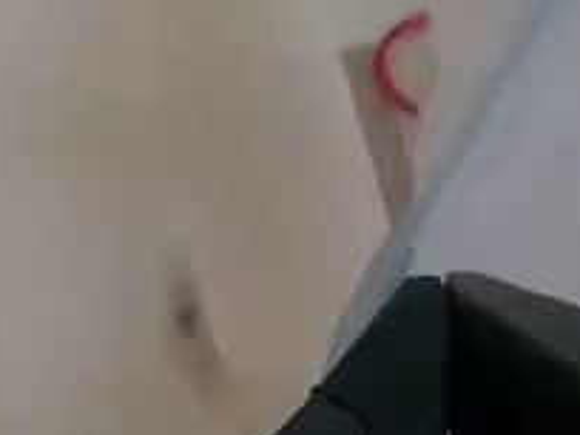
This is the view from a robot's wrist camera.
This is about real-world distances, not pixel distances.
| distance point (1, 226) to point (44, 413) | 41mm |
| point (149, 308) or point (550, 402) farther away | point (149, 308) |
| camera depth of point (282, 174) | 215mm |
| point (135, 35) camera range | 218mm |
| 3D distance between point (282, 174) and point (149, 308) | 43mm |
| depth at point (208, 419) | 201mm |
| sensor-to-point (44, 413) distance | 197mm |
